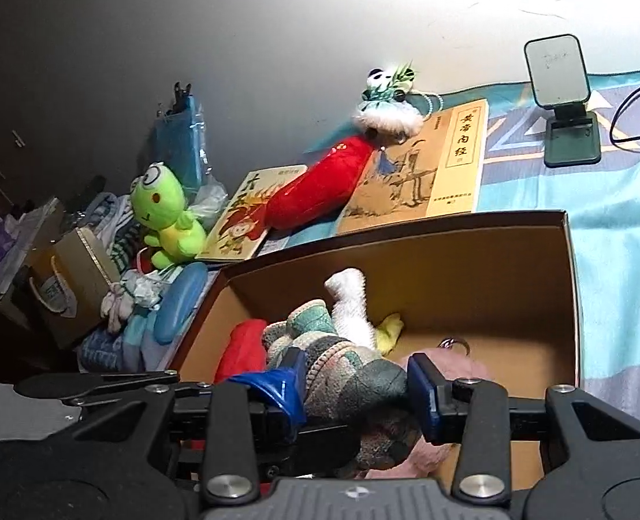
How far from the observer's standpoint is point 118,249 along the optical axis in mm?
927

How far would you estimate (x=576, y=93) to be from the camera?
39.2cm

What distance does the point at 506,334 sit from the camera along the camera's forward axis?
0.33 metres

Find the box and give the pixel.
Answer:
[569,284]

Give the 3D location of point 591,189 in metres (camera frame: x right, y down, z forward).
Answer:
(0.268, -0.070, 0.364)

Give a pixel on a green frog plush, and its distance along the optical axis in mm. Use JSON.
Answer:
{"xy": [163, 215], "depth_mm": 715}

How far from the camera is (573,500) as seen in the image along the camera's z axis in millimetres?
47

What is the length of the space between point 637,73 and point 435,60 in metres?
0.29

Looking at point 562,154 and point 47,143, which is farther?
point 47,143

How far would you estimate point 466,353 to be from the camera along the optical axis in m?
0.34

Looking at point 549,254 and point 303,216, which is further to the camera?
point 303,216

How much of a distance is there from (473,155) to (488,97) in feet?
0.48

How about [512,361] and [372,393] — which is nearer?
[372,393]

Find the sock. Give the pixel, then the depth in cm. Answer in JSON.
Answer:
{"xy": [357, 377], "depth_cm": 13.4}

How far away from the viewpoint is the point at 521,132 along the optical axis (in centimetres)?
49.9

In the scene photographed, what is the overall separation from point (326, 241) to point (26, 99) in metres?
1.31

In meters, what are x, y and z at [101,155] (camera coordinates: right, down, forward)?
(-0.644, -0.299, 1.121)

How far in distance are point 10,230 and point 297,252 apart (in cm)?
108.7

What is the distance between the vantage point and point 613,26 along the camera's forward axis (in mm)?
397

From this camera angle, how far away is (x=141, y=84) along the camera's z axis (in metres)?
0.84
